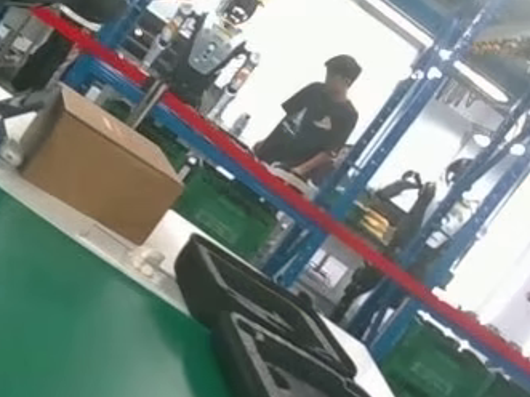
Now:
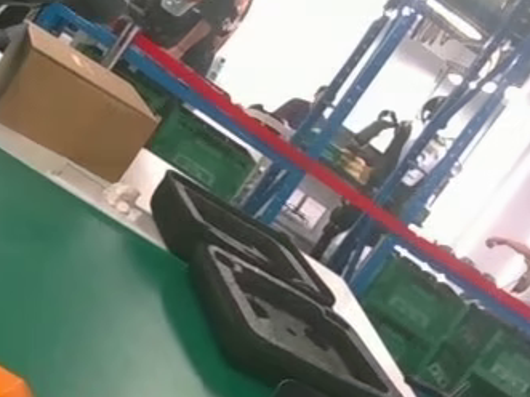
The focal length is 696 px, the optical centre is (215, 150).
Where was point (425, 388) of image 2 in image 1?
out of view
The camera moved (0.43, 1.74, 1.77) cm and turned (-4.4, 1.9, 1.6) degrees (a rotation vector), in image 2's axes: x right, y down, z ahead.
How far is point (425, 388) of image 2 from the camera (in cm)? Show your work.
Match in image 1: out of view, so can't triangulate
Depth ≈ 259.6 cm
